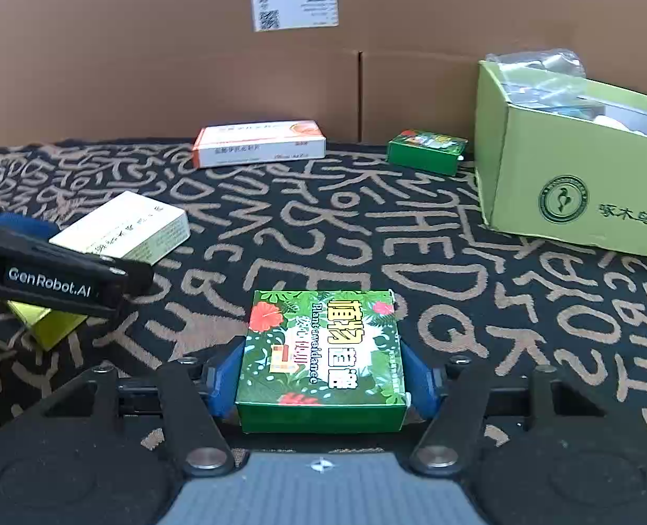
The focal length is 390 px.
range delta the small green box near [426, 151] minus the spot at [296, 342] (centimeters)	18
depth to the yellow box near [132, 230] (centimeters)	21
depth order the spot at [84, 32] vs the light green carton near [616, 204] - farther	spot at [84, 32]
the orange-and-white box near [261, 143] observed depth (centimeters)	32
